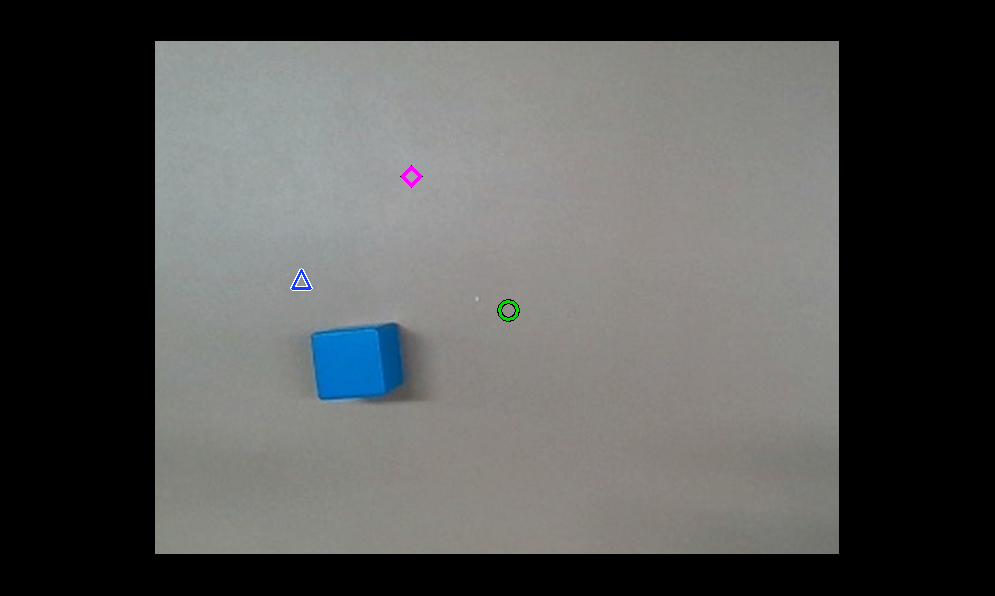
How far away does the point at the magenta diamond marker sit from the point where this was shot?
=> Approximately 55.2 centimetres
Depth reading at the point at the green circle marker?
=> Approximately 54.5 centimetres
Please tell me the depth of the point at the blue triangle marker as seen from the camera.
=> Approximately 56.7 centimetres
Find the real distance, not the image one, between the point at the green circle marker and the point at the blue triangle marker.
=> Approximately 16.4 centimetres
